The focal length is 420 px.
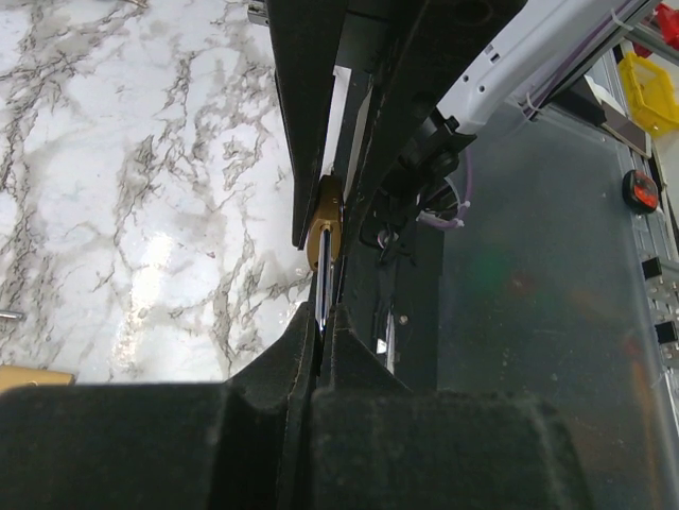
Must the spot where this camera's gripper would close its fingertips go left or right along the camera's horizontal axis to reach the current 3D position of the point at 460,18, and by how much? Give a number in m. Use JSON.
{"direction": "right", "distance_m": 0.034}

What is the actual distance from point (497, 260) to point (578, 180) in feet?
0.914

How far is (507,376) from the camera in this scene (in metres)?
0.497

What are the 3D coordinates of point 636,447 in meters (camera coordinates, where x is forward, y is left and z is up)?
(0.530, -0.378, -0.242)

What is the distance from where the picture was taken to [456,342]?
1.604 feet

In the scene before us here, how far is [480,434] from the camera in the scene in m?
0.032

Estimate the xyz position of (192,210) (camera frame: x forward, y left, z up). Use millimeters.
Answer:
(435, 157, 52)

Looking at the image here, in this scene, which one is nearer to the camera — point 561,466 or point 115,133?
point 561,466

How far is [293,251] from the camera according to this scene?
0.460 m

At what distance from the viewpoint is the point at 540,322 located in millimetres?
551

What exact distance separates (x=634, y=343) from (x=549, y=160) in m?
0.315

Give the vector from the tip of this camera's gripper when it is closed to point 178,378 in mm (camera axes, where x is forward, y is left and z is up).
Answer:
(219, 139, -87)

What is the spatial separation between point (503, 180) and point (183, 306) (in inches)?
19.43

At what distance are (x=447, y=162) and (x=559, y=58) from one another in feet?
1.338

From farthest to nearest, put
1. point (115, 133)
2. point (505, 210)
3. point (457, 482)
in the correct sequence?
point (505, 210) > point (115, 133) > point (457, 482)

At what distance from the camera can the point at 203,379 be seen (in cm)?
37.5

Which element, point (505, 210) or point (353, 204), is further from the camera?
point (505, 210)

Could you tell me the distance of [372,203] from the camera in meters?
0.514

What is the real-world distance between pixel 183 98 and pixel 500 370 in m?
0.496

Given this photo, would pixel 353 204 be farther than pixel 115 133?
No

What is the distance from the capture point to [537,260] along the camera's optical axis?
0.593 meters

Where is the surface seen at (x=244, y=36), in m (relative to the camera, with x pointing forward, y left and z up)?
(0.562, 0.133, 0.304)

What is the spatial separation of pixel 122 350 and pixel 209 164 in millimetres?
217

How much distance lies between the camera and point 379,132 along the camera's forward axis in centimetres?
13.3

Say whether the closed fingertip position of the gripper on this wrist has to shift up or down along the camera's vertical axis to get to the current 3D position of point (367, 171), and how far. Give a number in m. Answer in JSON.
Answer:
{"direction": "up", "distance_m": 0.050}

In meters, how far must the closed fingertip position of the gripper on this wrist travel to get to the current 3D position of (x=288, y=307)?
0.289

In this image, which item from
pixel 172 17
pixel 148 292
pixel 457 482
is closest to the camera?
pixel 457 482
